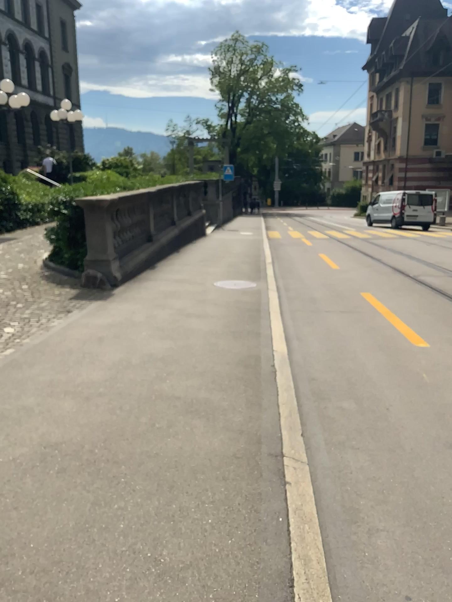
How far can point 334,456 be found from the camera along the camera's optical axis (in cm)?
294

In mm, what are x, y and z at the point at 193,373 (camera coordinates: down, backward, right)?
(633, -3986, -254)

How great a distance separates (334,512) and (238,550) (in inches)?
23.7

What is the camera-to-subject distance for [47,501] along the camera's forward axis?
2.33 meters

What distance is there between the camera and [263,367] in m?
4.24

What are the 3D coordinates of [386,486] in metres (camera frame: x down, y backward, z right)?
(1.01, -2.63, 0.85)

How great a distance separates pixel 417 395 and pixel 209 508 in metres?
2.14

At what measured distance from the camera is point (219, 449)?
2.85 metres

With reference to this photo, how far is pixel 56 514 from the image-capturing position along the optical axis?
2.23 meters

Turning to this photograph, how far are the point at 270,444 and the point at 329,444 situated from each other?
0.41m

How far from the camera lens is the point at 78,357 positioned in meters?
4.37

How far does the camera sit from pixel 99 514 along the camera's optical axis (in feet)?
7.31

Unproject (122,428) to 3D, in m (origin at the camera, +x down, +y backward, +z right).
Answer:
(0.82, -3.06, -0.63)

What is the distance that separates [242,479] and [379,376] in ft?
6.54

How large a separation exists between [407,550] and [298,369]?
7.05 ft

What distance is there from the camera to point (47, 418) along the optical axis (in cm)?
318

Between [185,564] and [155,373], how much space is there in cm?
209

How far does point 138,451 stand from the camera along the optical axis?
279 centimetres
